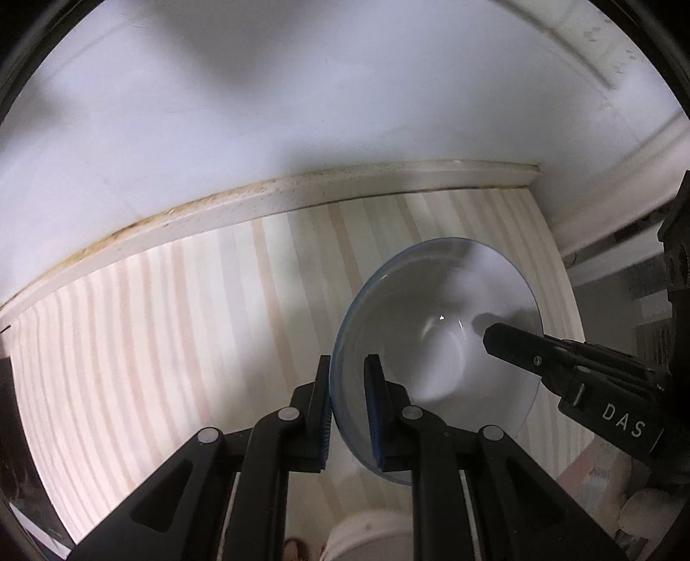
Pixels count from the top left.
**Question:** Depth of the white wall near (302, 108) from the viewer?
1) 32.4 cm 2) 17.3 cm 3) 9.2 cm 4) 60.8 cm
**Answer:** 2)

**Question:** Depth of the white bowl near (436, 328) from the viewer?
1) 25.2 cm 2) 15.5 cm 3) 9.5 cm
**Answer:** 2)

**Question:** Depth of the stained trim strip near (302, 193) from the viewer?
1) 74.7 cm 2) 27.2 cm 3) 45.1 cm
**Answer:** 2)

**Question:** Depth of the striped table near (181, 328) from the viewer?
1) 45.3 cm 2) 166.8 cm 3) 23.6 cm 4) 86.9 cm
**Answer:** 3)

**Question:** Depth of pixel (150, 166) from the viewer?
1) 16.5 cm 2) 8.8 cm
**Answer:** 1)

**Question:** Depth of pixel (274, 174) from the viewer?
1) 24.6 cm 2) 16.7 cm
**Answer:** 1)

